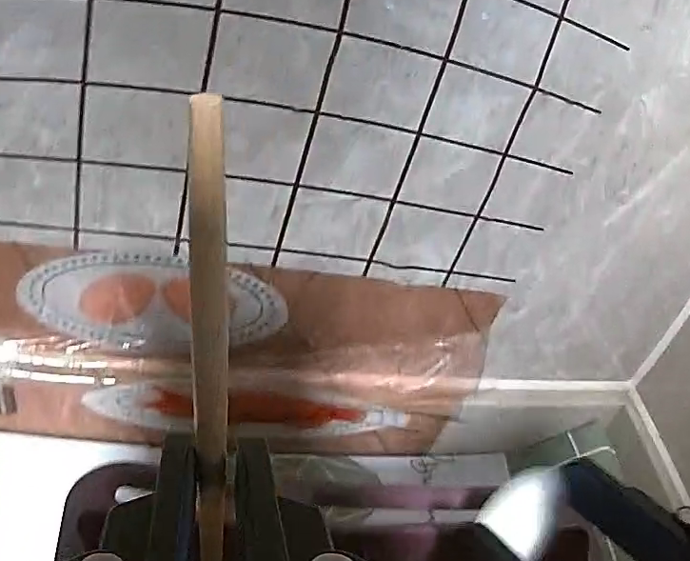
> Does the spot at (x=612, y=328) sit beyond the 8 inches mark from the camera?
Yes.
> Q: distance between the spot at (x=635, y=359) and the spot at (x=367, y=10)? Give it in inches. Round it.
Around 11 inches.
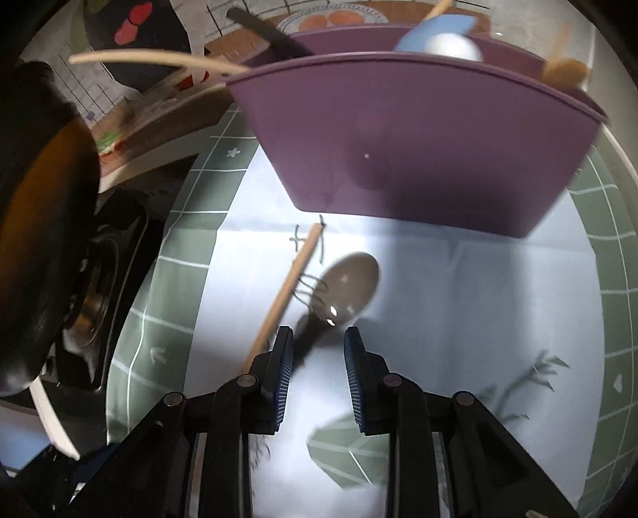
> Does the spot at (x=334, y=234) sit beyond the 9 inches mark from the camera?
No.
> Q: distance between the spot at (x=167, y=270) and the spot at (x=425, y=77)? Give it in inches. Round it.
Around 8 inches.
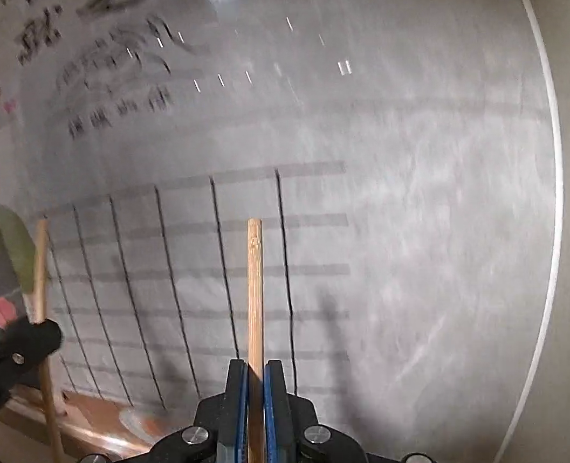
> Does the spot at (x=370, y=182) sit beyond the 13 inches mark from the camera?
No.
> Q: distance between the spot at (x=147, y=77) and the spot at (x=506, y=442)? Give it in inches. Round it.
Around 16 inches.
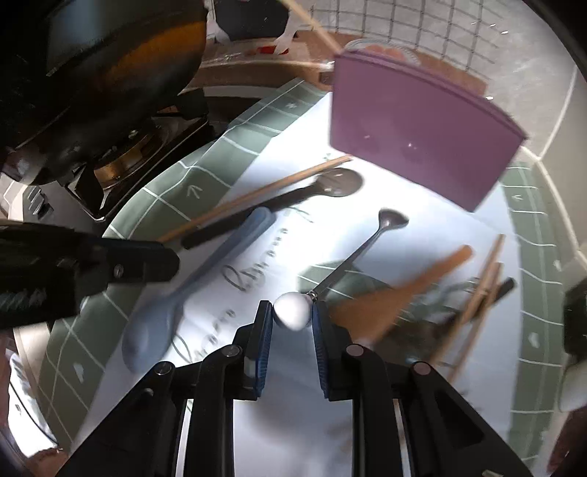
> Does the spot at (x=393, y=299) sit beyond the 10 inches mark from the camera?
No.
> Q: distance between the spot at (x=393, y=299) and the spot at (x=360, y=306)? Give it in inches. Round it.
Around 1 inch.
